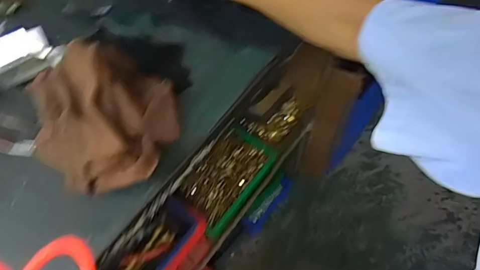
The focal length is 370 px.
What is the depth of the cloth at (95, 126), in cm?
47.4
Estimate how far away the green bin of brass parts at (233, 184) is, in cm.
86.1
